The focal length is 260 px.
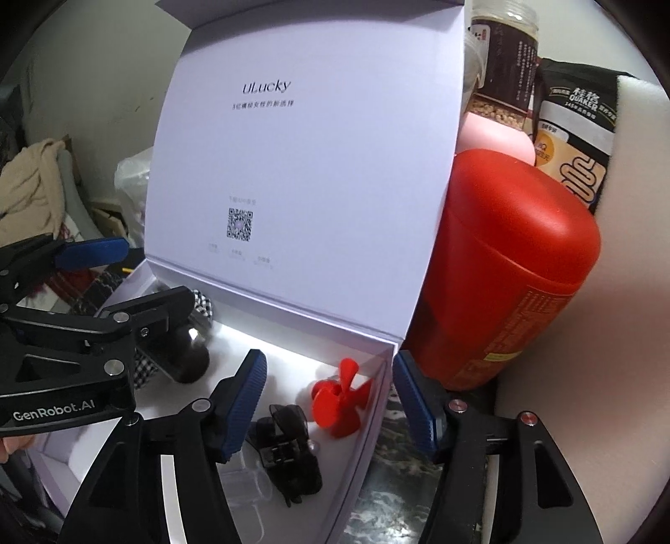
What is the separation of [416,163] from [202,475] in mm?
147

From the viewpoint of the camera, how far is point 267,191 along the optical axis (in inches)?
5.45

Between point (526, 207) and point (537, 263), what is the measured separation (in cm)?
2.3

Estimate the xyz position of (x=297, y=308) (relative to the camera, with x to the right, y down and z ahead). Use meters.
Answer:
(-0.020, 0.014, 0.156)

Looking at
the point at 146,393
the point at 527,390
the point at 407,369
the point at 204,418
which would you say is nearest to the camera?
the point at 204,418

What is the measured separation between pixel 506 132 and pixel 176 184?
252mm

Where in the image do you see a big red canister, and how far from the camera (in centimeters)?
[511,259], 8.9 centimeters

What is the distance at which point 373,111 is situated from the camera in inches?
4.30

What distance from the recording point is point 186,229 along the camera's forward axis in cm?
16.5

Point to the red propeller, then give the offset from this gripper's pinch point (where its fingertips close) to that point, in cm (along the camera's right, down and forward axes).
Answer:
(339, 401), offset (0.5, 3.6, 2.0)

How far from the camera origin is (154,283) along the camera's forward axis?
203 mm

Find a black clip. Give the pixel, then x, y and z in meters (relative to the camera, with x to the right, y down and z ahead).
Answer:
(284,447), at (-0.026, 0.093, 0.125)

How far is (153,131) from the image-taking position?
0.379 m

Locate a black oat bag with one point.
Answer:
(573, 138)

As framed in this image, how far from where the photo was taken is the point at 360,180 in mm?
122

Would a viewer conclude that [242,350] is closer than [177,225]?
No

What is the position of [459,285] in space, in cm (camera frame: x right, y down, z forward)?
(6.5, 0.0, 11.9)

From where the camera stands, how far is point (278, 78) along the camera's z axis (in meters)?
0.116

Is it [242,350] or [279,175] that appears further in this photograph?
[242,350]

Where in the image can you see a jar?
(502, 62)

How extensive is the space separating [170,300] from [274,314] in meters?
0.073

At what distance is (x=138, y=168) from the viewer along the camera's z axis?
166 mm
